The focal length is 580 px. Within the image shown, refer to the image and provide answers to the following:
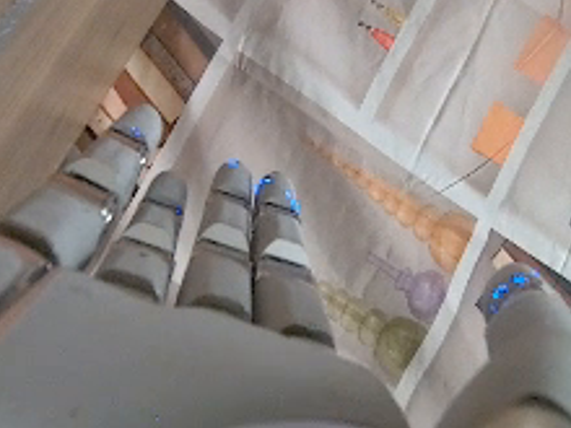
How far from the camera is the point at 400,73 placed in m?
0.58

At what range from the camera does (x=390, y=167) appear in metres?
0.57

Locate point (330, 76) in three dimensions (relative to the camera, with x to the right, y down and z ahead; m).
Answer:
(0.045, -0.127, 0.565)

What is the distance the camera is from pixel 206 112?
54.5 cm

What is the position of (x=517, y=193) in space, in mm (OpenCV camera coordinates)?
(240, -22, 595)

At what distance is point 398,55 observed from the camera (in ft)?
1.89

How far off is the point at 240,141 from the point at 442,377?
11.52 inches

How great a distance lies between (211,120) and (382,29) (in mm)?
194

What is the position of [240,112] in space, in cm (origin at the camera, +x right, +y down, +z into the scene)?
(-4.3, -9.1, 55.0)

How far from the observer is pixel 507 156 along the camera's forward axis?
592 mm

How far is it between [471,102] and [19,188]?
1.399 feet

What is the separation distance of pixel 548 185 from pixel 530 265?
0.262 feet

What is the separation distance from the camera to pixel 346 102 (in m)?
0.57

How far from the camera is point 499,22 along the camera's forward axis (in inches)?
23.01

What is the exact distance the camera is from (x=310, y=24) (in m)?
0.56

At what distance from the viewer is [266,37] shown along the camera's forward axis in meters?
0.56
